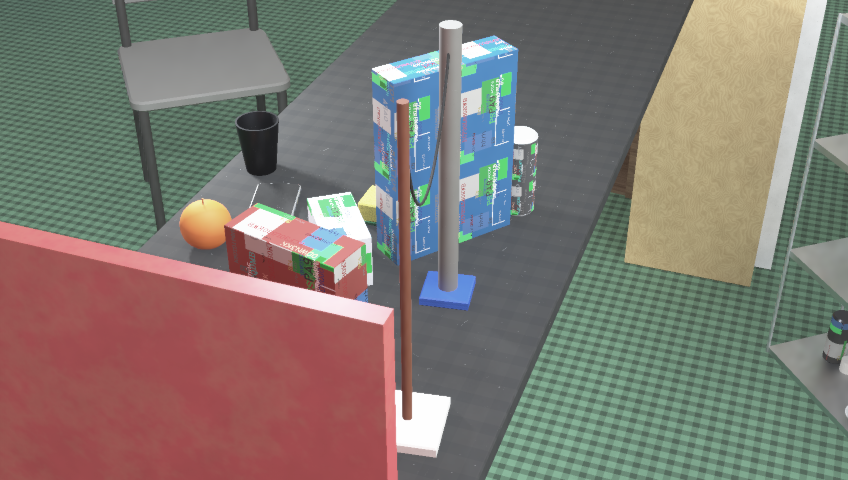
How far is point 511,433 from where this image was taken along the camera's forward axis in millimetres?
2537

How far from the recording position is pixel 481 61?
1492 mm

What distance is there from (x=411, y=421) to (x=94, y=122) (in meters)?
2.847

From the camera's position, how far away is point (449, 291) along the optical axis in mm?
1510

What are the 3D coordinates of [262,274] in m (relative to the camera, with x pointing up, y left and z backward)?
(-0.041, 0.190, -1.296)

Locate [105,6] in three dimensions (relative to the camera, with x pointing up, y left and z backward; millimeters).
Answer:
(1004, 1369, -4728)

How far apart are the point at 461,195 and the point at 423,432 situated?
0.428 meters

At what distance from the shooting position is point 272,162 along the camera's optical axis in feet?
5.905

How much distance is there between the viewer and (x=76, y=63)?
4.241 m

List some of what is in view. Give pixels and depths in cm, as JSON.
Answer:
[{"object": "can", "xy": [524, 171], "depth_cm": 164.9}, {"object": "cup", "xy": [258, 141], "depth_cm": 176.0}]

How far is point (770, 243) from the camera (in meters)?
3.031

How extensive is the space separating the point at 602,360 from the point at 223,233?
1406 millimetres

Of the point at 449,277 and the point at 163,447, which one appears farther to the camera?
the point at 449,277

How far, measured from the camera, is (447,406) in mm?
1319

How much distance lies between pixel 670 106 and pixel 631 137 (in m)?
0.928

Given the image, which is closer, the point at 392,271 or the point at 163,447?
the point at 163,447

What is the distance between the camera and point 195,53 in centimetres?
319.8
